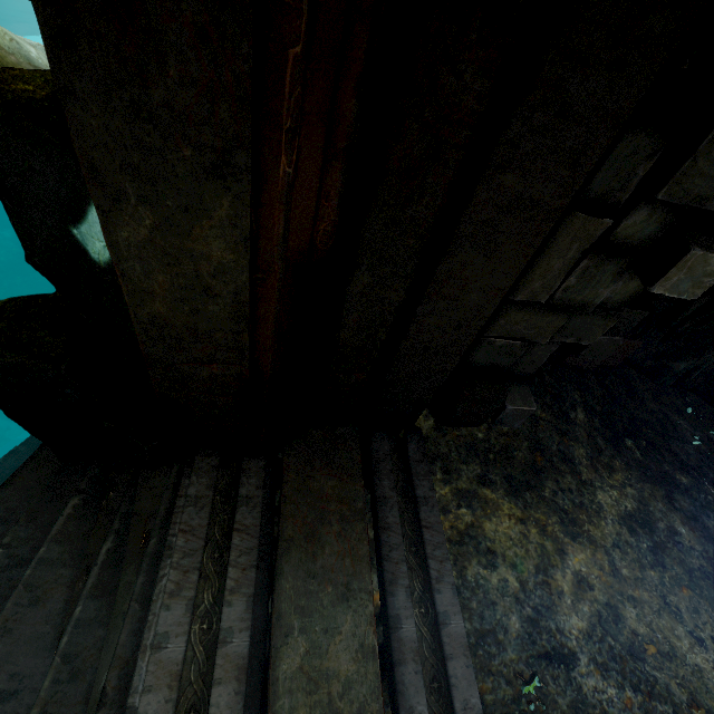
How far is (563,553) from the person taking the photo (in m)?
2.75

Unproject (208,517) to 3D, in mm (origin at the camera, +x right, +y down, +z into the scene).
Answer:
(-959, 1031, 2299)

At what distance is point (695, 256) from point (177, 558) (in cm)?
339

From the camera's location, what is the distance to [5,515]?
10.8 feet

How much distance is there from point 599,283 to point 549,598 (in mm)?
2199

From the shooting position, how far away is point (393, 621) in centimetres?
216

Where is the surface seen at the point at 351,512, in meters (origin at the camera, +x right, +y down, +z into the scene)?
(-0.04, 1.09, 2.51)

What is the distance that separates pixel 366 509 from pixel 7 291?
23.0ft

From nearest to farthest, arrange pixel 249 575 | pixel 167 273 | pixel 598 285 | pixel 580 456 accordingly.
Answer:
pixel 167 273, pixel 249 575, pixel 598 285, pixel 580 456

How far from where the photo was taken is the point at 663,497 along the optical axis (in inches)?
134

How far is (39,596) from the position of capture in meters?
2.58

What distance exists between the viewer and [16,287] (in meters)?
5.98

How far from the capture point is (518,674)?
2.20 metres

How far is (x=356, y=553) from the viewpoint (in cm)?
235

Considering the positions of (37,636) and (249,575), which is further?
(37,636)

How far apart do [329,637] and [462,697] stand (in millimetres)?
813

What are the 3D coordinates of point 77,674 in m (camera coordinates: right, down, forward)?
(-1.70, 1.93, 2.17)

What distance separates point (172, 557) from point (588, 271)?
3.09 meters

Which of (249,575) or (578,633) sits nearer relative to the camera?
(249,575)

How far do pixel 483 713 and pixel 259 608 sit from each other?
142cm

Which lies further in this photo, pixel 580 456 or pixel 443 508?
pixel 580 456

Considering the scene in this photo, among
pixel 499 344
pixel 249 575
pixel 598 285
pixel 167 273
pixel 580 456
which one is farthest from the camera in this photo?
pixel 580 456

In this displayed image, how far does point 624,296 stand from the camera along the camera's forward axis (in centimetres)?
256
